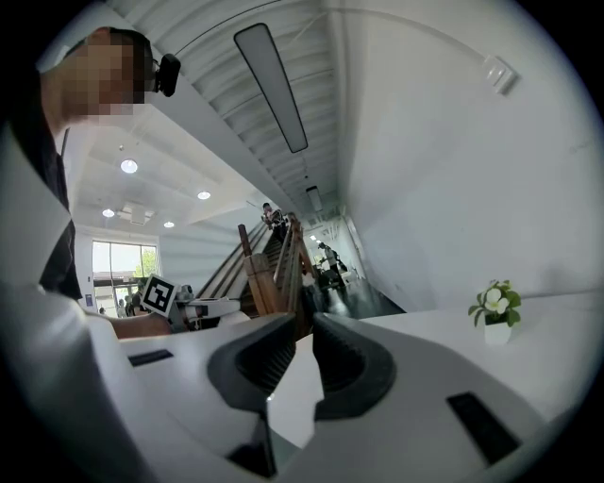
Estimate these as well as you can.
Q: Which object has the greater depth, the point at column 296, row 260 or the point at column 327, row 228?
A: the point at column 327, row 228
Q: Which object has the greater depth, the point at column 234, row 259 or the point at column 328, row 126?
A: the point at column 234, row 259
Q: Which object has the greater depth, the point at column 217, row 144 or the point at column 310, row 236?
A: the point at column 310, row 236
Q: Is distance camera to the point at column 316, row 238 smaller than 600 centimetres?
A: yes
